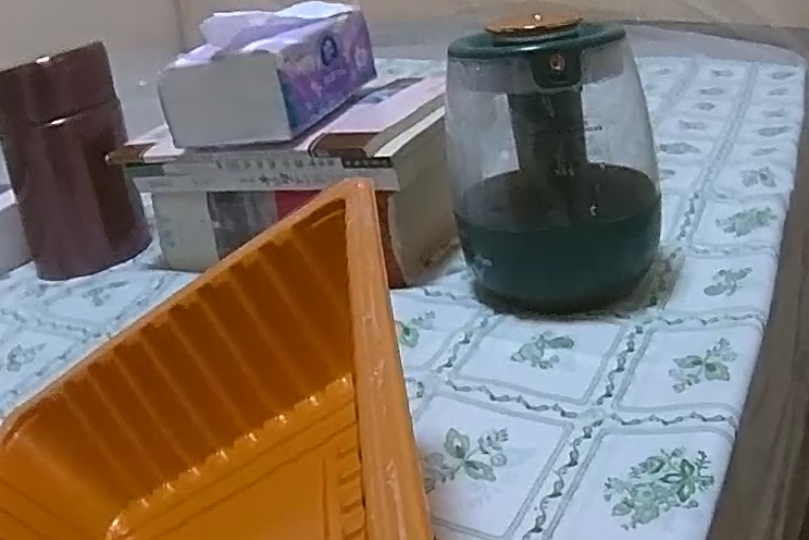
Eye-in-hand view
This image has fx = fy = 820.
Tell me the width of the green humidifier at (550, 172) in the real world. I'd estimate 12.0cm.
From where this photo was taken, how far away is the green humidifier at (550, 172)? I'd say 42.5cm.
